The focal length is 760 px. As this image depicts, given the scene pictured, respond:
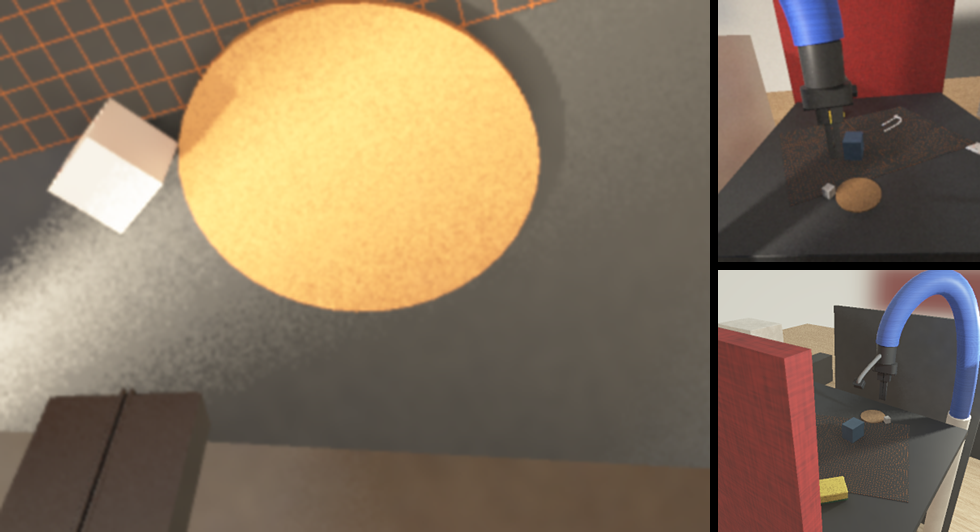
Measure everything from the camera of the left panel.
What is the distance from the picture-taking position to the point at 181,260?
0.816 feet

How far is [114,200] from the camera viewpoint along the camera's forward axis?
0.21 meters

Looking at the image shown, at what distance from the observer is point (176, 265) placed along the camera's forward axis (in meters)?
0.25

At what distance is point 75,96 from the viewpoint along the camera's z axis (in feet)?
0.69

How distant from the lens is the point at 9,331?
271mm

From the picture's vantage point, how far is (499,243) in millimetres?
234

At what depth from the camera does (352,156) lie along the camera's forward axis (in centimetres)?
21.6

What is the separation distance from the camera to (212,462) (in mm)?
550

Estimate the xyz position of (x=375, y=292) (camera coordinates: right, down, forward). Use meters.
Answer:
(0.007, 0.009, 0.248)

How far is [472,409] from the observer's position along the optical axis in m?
0.29
